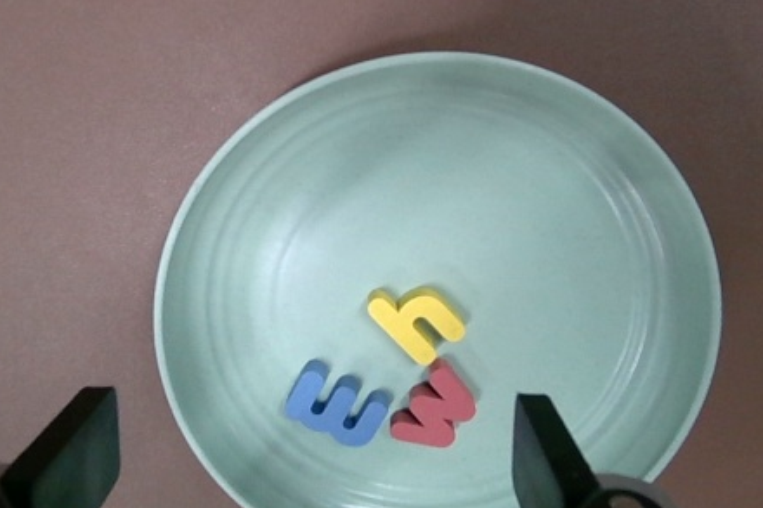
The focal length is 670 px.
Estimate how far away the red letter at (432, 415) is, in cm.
27.6
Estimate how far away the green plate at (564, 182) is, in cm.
23.7
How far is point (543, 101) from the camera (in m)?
0.227
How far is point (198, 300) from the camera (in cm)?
25.1
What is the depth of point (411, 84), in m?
0.230
